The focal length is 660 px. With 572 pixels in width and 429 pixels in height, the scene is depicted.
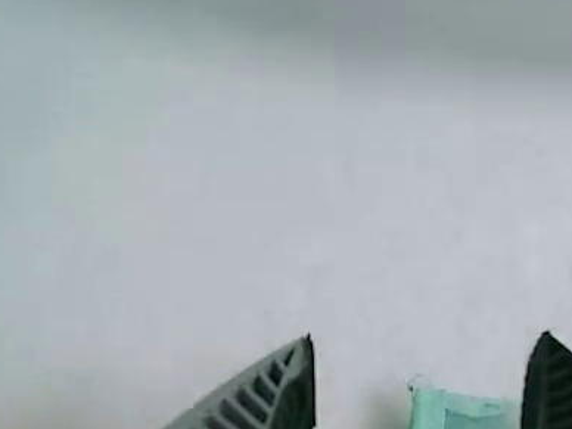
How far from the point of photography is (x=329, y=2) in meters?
0.431

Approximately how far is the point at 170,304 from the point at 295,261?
0.056 metres

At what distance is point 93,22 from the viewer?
0.428m

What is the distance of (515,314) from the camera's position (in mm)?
267

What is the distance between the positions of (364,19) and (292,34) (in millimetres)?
48

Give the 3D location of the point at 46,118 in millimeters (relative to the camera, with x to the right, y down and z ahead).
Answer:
(-126, -51, 370)

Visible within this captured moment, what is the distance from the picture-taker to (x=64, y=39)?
41.8 cm

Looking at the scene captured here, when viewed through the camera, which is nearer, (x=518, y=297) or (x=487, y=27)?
(x=518, y=297)

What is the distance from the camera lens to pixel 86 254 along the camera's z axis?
307mm

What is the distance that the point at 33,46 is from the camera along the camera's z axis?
0.414m

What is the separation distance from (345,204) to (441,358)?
93 mm

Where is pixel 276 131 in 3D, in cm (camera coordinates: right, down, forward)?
(-0.5, -4.3, 35.3)

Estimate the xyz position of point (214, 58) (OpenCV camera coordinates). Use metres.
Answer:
(-0.041, -0.092, 0.399)

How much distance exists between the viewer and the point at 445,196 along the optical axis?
316 millimetres

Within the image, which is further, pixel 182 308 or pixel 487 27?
pixel 487 27

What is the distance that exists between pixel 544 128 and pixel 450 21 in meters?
0.108

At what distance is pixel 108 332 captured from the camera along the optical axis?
27.8 centimetres

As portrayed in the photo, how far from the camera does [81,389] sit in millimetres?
260

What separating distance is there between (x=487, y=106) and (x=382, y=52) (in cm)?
7.5

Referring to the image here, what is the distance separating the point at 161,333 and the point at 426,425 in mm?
119

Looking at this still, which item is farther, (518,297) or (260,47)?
(260,47)
